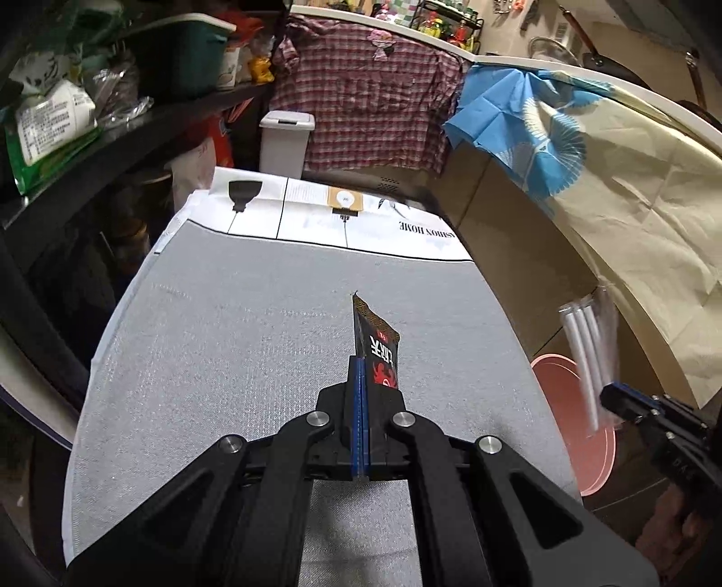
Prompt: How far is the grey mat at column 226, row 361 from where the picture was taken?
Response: Roughly 21.2 centimeters.

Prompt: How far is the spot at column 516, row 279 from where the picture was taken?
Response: Roughly 71.8 centimeters.

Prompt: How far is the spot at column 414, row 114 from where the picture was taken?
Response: Roughly 99.9 centimeters.

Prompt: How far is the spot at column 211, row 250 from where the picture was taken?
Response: Roughly 29.6 centimeters.

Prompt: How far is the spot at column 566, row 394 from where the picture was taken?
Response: Roughly 39.5 centimeters.

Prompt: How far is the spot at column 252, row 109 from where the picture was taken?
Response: Roughly 84.6 centimeters.

